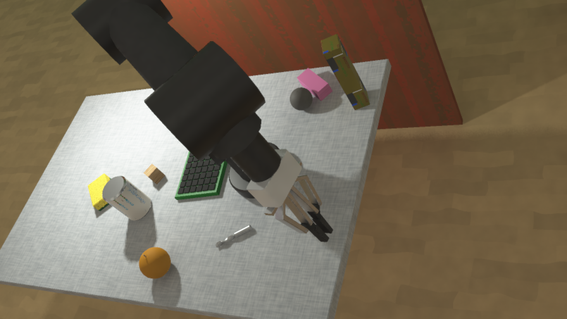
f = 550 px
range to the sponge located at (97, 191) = 1.52 metres
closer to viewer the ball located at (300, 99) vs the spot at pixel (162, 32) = the spot at pixel (162, 32)
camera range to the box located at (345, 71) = 1.20 metres
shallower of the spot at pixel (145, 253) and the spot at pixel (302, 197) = the spot at pixel (302, 197)
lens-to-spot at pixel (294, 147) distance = 1.32 metres
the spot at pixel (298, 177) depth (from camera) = 0.84 metres
